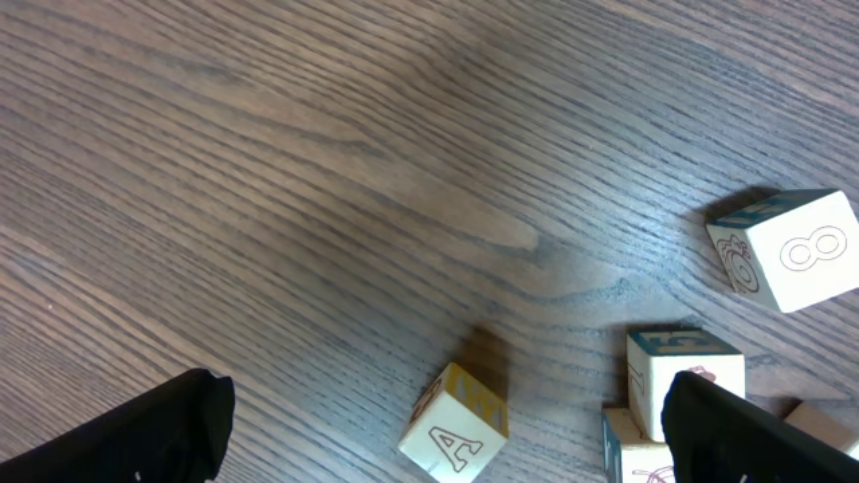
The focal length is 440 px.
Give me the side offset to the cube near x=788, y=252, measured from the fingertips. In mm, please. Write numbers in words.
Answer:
right by one hundred fourteen millimetres
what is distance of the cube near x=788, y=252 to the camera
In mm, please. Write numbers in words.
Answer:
one hundred thirty-seven millimetres
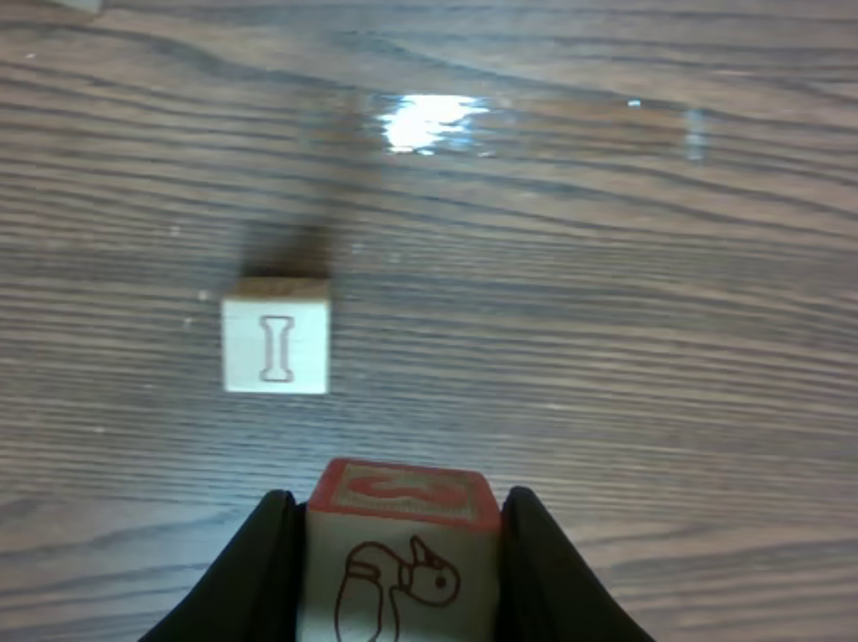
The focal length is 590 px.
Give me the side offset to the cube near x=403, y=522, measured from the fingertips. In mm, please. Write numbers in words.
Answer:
right by four millimetres
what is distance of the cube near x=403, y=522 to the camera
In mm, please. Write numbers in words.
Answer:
eighty-one millimetres
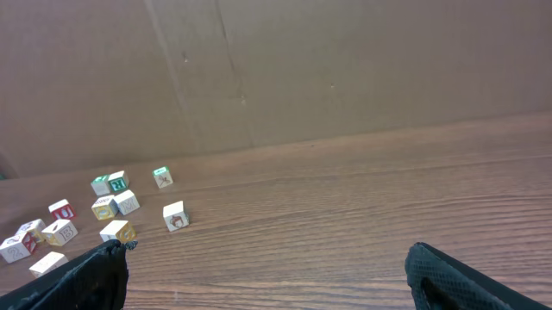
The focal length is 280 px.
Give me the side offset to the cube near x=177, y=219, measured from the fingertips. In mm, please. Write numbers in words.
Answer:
left by one hundred forty-seven millimetres
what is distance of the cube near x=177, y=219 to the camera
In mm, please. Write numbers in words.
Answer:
four hundred twenty-one millimetres
